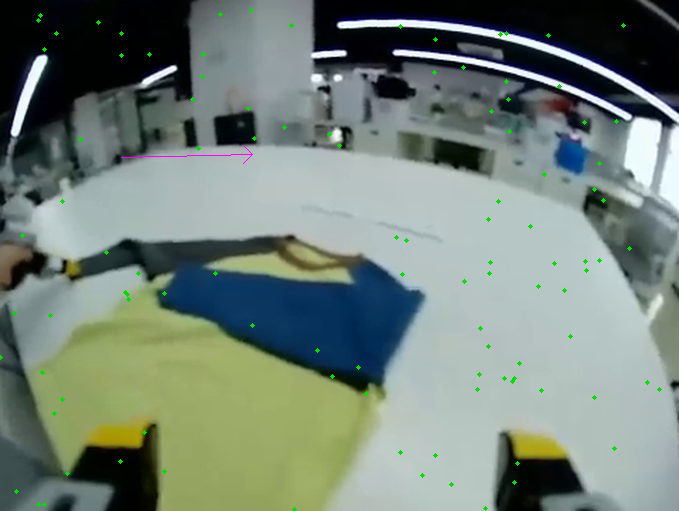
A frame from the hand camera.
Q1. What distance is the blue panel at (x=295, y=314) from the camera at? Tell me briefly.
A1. 317 mm, roughly.

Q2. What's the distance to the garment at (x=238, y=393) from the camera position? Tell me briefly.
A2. Close to 230 mm.

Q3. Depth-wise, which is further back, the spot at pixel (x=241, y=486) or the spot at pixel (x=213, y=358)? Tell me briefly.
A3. the spot at pixel (x=213, y=358)

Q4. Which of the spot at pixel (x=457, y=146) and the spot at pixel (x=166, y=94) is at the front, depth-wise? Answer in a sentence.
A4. The spot at pixel (x=457, y=146) sits closer.

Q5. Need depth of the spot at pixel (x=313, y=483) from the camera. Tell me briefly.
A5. Around 164 mm.

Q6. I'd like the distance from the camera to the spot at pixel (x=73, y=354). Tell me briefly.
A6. About 240 mm from the camera.

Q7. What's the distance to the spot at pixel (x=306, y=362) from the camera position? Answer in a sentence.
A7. I'd say 264 mm.

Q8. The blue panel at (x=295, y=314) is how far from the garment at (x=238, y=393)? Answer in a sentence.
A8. The distance is about 111 mm.

